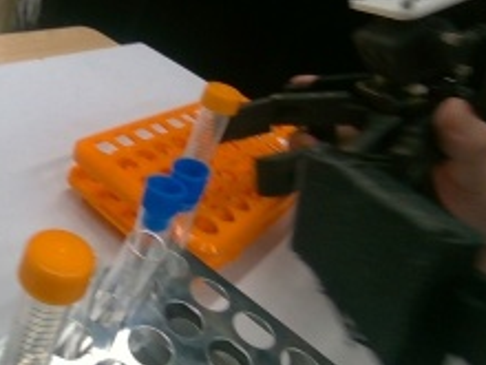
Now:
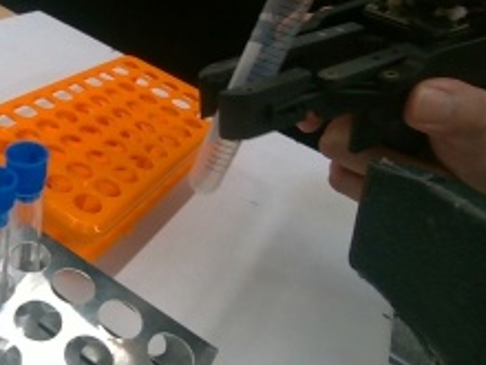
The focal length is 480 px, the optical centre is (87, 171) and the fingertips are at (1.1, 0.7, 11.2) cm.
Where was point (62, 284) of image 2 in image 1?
[199, 292]
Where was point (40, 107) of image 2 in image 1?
[156, 131]
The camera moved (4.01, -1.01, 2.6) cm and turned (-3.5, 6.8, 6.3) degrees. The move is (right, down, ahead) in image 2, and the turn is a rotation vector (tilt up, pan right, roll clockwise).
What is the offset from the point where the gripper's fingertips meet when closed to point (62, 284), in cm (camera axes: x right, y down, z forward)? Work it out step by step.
Match in image 1: (199, 292)
Lens distortion: small
Corrected for the turn = (199, 292) rotated by (3.5, -6.8, -6.3) degrees = (150, 250)
Shift in x = 150 - 62 = 88 px
Pixels from centre = 150 - 87 = 63 px
Depth = (focal length * move right - pixels from centre * move ahead) / shift = (480 * 4.01 - 63 * 2.6) / 88 = (1924.8 - 163.8) / 88 = 1761 / 88 = 20.0 cm
Right of the camera = (x - centre x) * depth / focal length = (62 - 87) * 20.0 / 480 = -1.0 cm
Down from the camera = (y - centre y) * depth / focal length = (284 - 171) * 20.0 / 480 = 4.7 cm
From the fingertips = (right, down, depth) - fingertips = (-1.0, 4.7, 20.0) - (1.1, 0.7, 11.2) = (-2.1, 4.0, 8.8) cm
Would closing now pinch that exact spot? no
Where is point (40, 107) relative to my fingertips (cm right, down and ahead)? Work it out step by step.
Match in image 1: (156, 131)
Lens distortion: small
Corrected for the turn = (156, 131) rotated by (3.5, -6.8, -6.3) degrees = (93, 98)
Shift in x = 93 - 40 = 53 px
Pixels from centre = 93 - 87 = 6 px
Depth = (focal length * move right - pixels from centre * move ahead) / shift = (480 * 4.01 - 6 * 2.6) / 53 = (1924.8 - 15.6) / 53 = 1909.2 / 53 = 36.0 cm
Right of the camera = (x - centre x) * depth / focal length = (40 - 87) * 36.0 / 480 = -3.5 cm
Down from the camera = (y - centre y) * depth / focal length = (107 - 171) * 36.0 / 480 = -4.8 cm
From the fingertips = (right, down, depth) - fingertips = (-3.5, -4.8, 36.0) - (1.1, 0.7, 11.2) = (-4.6, -5.5, 24.8) cm
Would closing now pinch that exact spot? no
